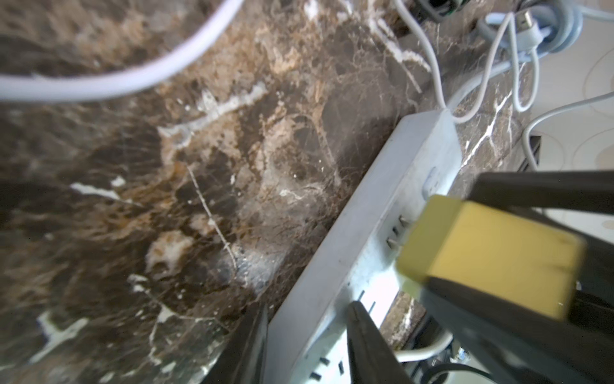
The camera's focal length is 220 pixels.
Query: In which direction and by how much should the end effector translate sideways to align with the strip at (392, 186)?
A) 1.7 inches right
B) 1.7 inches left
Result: A
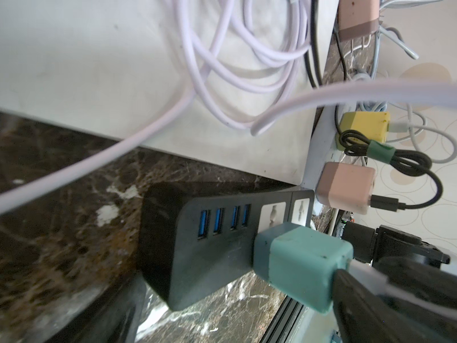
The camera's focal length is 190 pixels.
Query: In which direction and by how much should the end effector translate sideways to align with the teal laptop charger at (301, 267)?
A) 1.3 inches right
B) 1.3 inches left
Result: A
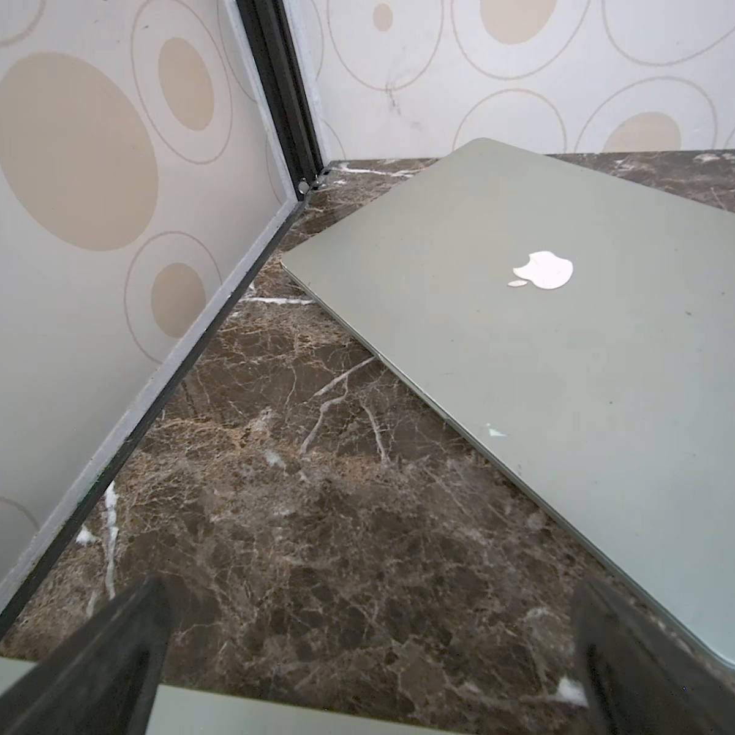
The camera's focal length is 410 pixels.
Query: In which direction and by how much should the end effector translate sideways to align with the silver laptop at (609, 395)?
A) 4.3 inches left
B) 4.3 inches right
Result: B
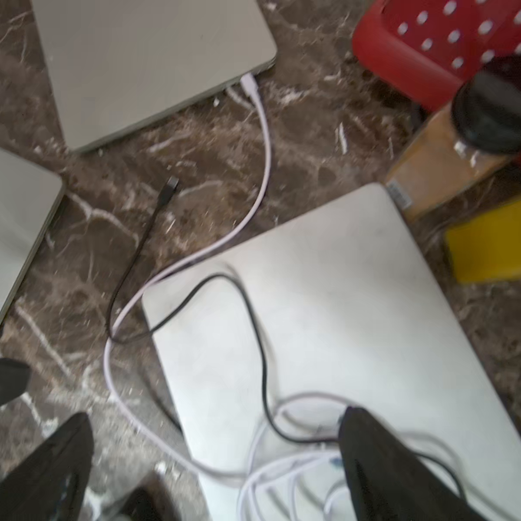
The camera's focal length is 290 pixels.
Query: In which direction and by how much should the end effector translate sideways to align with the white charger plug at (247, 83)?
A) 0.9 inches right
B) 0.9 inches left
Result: A
